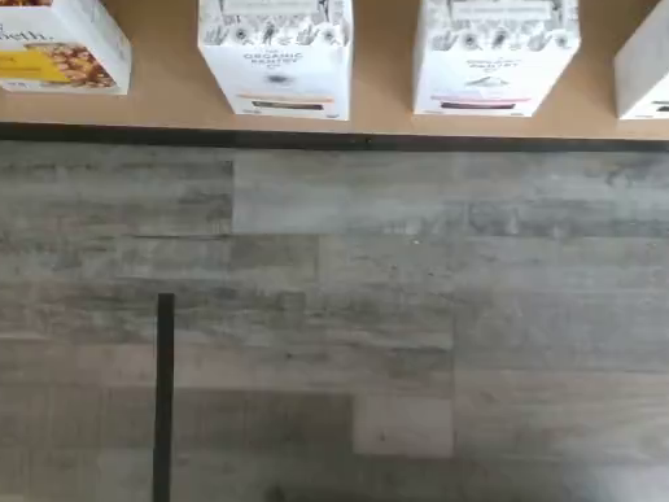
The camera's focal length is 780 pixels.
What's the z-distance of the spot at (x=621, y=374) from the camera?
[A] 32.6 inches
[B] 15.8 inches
A
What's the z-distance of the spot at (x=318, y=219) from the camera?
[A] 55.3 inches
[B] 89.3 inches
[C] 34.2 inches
C
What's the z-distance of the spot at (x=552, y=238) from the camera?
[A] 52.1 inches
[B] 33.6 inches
B
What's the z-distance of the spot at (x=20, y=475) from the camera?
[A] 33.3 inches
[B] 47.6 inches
A
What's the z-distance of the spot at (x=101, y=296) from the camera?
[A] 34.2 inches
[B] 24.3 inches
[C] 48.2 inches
A
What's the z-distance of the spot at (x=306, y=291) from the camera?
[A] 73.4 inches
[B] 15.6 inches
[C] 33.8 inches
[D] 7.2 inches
C
